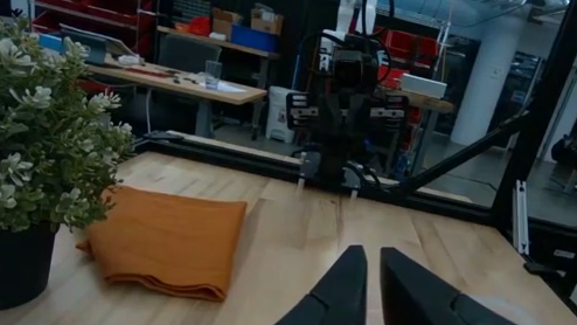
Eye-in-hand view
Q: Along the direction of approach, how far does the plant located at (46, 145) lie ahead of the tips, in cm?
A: 15.0 cm
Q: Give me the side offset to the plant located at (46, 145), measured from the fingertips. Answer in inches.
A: 8.1 in left
